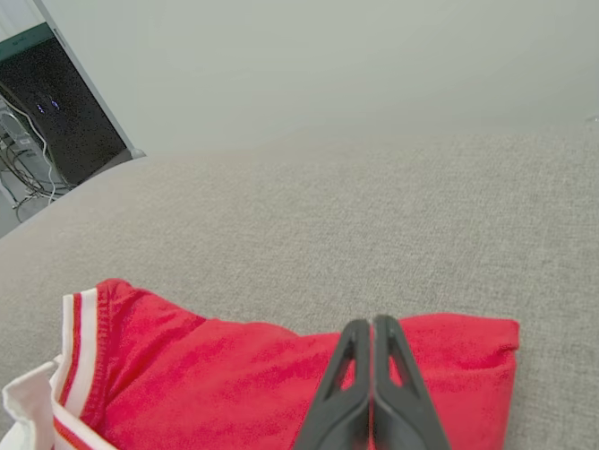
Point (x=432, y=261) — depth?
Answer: 23.1 cm.
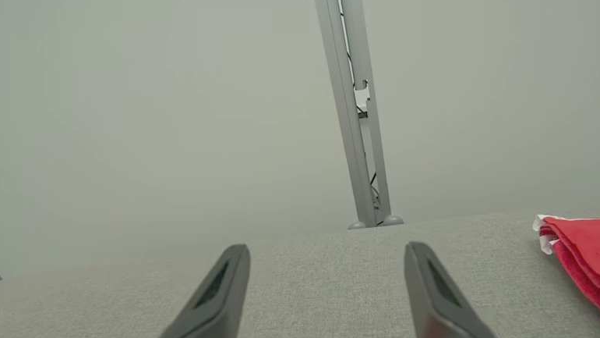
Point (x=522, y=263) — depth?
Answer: 31.2 cm.
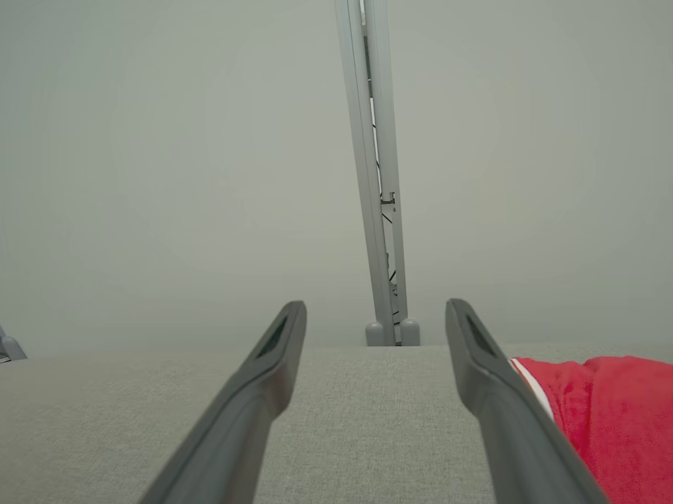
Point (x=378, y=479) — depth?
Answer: 23.6 cm.
